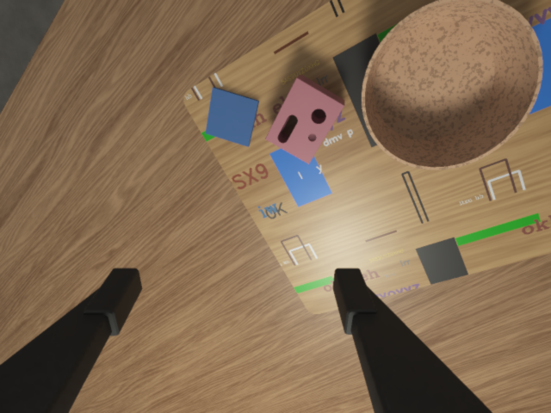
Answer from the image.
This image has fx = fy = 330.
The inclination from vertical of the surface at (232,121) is 90°.
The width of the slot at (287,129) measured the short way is 0.5 inches.
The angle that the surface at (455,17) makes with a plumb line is 19°.
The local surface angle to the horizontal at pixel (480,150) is 85°.
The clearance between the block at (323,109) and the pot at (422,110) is 0.8 inches.
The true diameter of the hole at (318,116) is 0.7 inches.
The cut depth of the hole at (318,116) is 1.2 inches.
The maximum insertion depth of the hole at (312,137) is 0.2 inches.
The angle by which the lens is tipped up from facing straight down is 28°.
